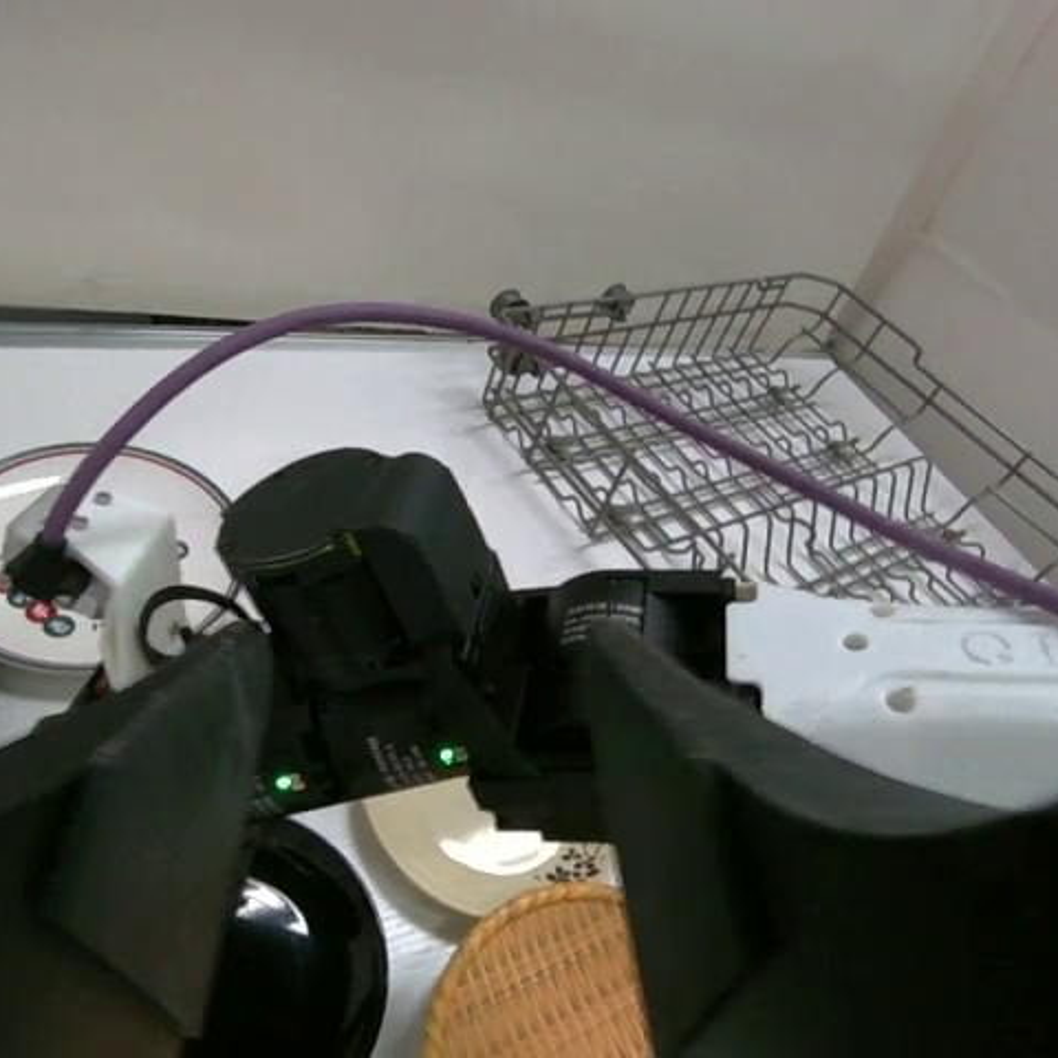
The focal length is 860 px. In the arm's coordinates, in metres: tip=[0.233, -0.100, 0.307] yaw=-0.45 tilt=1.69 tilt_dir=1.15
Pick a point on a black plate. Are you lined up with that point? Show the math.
Black plate: at (300, 986)
Going straight down, the gripper lands: below the image
Error right in the image ≈ 0.013 m
Error up in the image ≈ 0.041 m
Image right, in the arm's axes = (cos(yaw), sin(yaw)) = (cos(-0.45), sin(-0.45)) = (0.900, -0.435)
Image up, in the arm's axes = (-sin(yaw), cos(yaw)) = (0.435, 0.900)
Move = error right * image right + error up * image up = 0.013 * (0.900, -0.435) + 0.041 * (0.435, 0.900) = (0.030, 0.031) m
Target = tip + move = (0.233, -0.100) + (0.030, 0.031) = (0.263, -0.069) m
Distance to move = sqrt(0.030^2 + 0.031^2) = 0.043 m
Lined up (within 0.02 m)? 0.043 >= 0.02, so no
